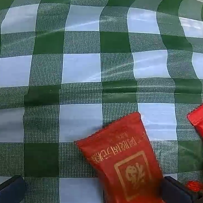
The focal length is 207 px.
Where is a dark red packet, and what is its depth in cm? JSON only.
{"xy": [122, 172], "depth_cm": 13.9}
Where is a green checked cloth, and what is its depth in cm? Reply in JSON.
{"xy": [72, 53], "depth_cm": 16.8}
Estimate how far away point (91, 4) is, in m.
0.164
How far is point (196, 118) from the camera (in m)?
0.156
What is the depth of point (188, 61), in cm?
17.0
